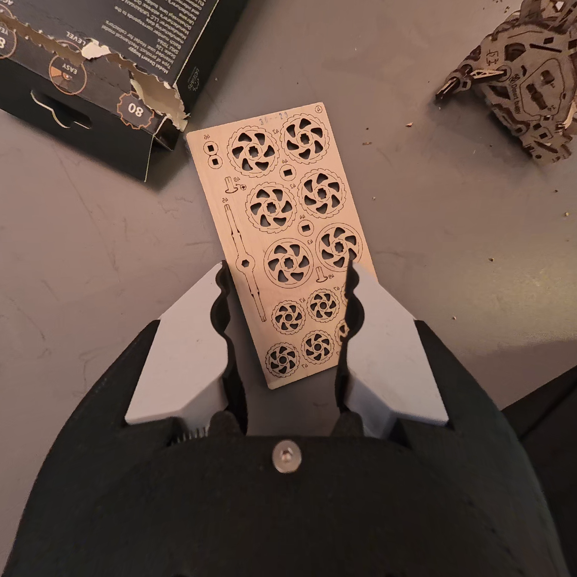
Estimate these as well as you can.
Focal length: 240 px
Point [176, 25] is at a depth of 125 mm.
A straight line from point [24, 466] to point [524, 372] would be 327 mm long.
Seen from the camera, point [24, 466] lies at a depth of 135 mm.
In this image, the depth of point [416, 220] is roughly 170 mm.
The camera is separated from point [357, 406] by 70 mm.
Point [325, 337] lies at a distance from point [357, 406] of about 87 mm.
